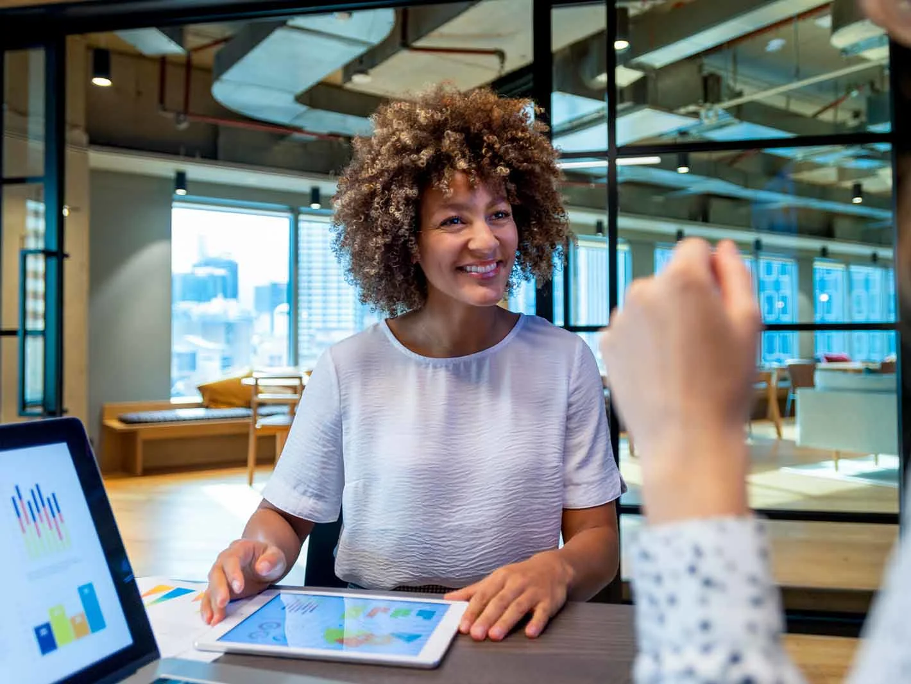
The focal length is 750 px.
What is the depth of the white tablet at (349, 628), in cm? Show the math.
Opposite edges: (225, 618), (456, 635)
True span ≈ 26.5 cm
Apparent span = sqrt((456 - 225)^2 + (635 - 618)^2) = 232 px
Distance = focal length * true span / apparent span = 750 * 26.5 / 232 = 85.7 cm
